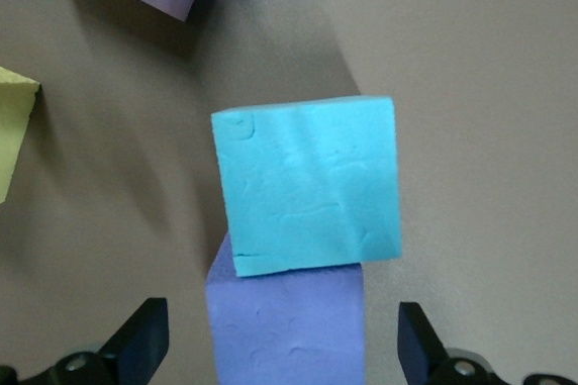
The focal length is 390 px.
From the camera's view, a person staring at the yellow block at (7, 91) hears 'look at the purple block at (286, 328)'. Which way do they turn, right or left? Return JSON.
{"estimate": "right"}

If this photo were rotated 90 degrees counterclockwise, would the yellow block at (7, 91) end up above or below the purple block at (286, 328)? Return JSON.
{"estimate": "below"}

